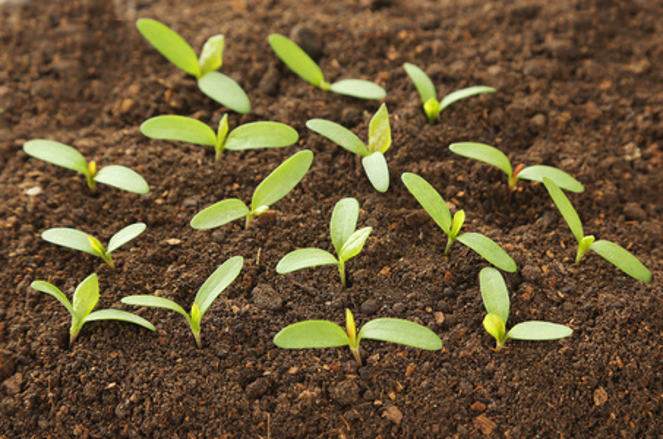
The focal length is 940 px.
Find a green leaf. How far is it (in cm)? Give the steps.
Location: (401, 334)
Endpoints: (363, 327), (441, 340)
Size in the image = sqrt((441 - 363)^2 + (340 - 327)^2) = 79 px
True size ≈ 2.1 cm
Depth = focal length * true size / size in the image = 940 * 2.1 / 79 = 25.0 cm
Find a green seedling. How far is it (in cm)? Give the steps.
Location: (353, 338)
Endpoints: (274, 337), (436, 334)
Size in the image = sqrt((436 - 274)^2 + (337 - 334)^2) = 162 px
True size ≈ 4.2 cm
Depth = focal length * true size / size in the image = 940 * 4.2 / 162 = 24.4 cm
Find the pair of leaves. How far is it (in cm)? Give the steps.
Location: (518, 173)
Endpoints: (451, 145), (584, 189)
Size in the image = sqrt((584 - 451)^2 + (189 - 145)^2) = 140 px
True size ≈ 4.3 cm
Depth = focal length * true size / size in the image = 940 * 4.3 / 140 = 28.9 cm
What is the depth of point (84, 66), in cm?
34.2
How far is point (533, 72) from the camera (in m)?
0.330
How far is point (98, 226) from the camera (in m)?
0.286
